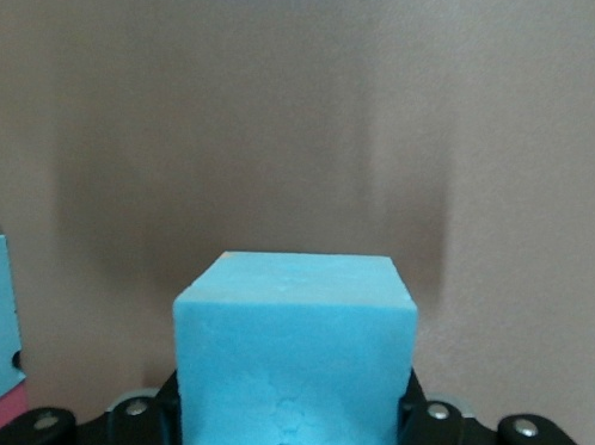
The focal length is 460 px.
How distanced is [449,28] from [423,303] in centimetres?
10.1

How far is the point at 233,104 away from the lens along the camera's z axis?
16.8 cm

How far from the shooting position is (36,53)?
0.566ft

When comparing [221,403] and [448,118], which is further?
[448,118]

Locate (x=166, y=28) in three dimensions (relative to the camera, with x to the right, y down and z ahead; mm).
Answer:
(-47, -70, 167)

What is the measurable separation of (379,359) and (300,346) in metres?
0.02

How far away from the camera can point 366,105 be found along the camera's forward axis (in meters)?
0.16

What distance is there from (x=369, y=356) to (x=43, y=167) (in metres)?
0.14

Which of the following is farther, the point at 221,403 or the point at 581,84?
the point at 581,84

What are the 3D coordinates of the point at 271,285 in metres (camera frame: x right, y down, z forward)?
(-0.007, 0.017, 0.127)

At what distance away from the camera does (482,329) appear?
0.17 metres

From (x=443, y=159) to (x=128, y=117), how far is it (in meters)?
0.12

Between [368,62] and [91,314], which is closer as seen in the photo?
[368,62]

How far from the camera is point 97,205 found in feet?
0.59

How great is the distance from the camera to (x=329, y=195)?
170 millimetres

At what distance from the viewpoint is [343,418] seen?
118 millimetres

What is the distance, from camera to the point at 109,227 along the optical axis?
0.18 meters
